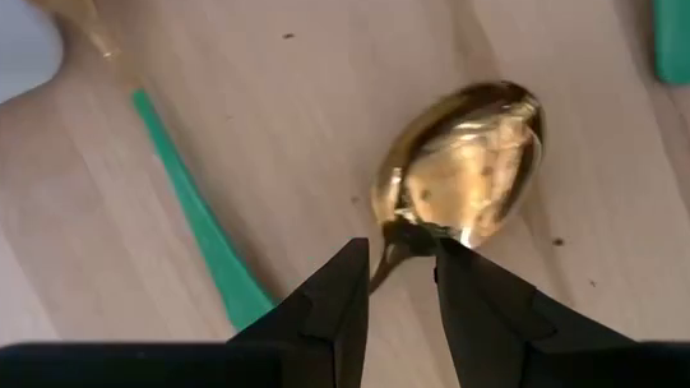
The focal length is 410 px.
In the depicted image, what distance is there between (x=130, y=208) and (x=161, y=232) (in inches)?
0.57

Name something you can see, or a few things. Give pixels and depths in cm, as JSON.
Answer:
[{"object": "fork", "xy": [188, 198], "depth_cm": 14.9}, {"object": "gold spoon", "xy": [462, 170], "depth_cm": 11.4}]

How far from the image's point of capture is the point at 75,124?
15.6 centimetres

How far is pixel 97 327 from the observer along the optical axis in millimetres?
171

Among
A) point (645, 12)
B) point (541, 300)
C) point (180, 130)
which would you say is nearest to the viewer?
point (541, 300)

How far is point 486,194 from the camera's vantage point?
0.379ft

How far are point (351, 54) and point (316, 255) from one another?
70 mm

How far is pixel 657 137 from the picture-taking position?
0.120m

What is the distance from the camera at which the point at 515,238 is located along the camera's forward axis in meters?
0.134

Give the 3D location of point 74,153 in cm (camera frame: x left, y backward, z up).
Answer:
(10.0, -15.8, 1.5)

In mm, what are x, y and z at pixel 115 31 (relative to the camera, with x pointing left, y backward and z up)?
(79, -146, 56)

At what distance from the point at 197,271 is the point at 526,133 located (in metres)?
0.124

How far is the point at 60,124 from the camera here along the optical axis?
0.157 meters

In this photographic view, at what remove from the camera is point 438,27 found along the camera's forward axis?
12.6 cm

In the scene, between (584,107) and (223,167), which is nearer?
(584,107)

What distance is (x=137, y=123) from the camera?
0.495 ft

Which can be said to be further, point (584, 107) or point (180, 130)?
point (180, 130)

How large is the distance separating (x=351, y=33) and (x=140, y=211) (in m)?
0.100
